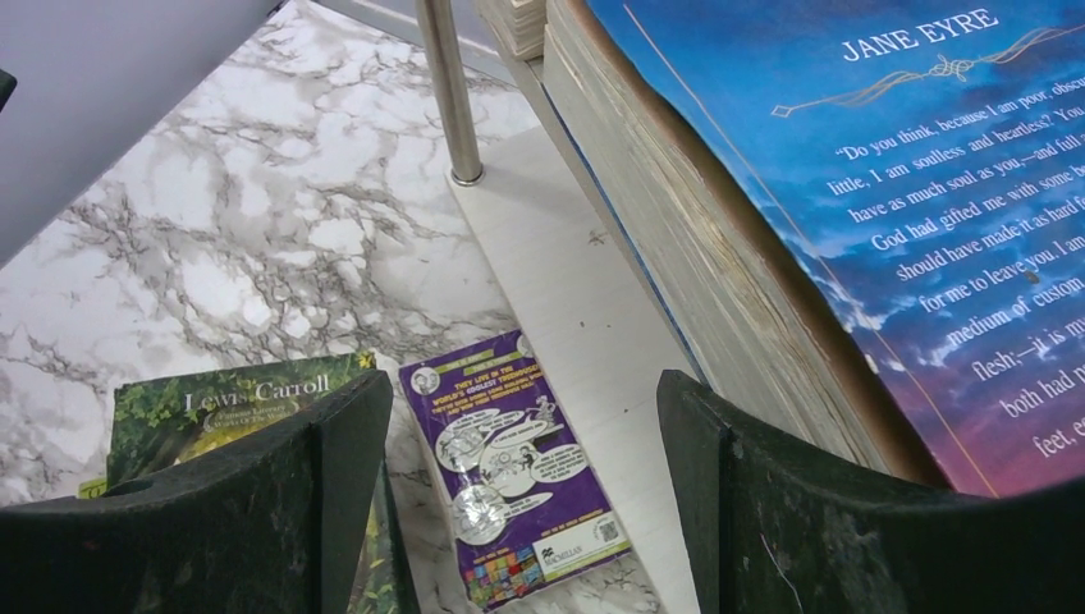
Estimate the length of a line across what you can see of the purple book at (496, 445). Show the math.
Real size ≈ 19.3 cm
Endpoints: (457, 350), (554, 583)
Apparent size = sqrt((554 - 457)^2 + (583 - 350)^2) = 252 px
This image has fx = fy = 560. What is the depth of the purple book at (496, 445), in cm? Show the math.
Depth = focal length * real size / apparent size = 560 * 19.3 / 252 = 42.9 cm
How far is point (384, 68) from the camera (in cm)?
63.0
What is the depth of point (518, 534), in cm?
41.0
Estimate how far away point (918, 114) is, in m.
0.113
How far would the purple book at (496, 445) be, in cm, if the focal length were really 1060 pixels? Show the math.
Depth = focal length * real size / apparent size = 1060 * 19.3 / 252 = 81.2 cm
